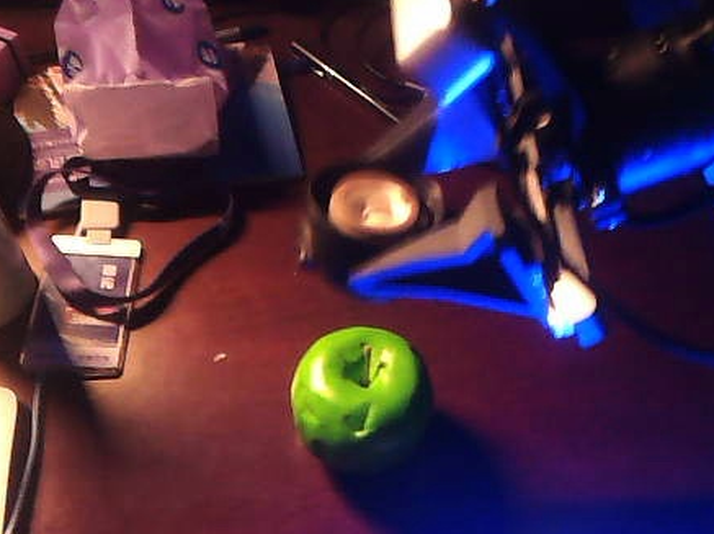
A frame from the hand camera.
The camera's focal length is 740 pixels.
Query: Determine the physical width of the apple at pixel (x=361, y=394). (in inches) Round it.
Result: approx. 3 in
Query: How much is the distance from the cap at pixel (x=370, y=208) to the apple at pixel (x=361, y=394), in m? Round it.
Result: approx. 0.11 m
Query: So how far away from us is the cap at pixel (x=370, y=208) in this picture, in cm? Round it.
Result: approx. 33 cm
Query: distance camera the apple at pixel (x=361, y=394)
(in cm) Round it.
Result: approx. 39 cm
